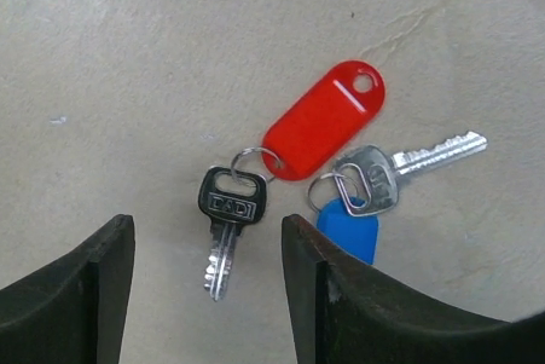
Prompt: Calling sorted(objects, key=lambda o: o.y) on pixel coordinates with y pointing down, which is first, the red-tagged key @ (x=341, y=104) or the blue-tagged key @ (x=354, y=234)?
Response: the red-tagged key

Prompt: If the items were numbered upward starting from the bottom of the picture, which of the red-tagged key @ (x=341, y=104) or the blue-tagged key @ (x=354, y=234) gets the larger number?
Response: the red-tagged key

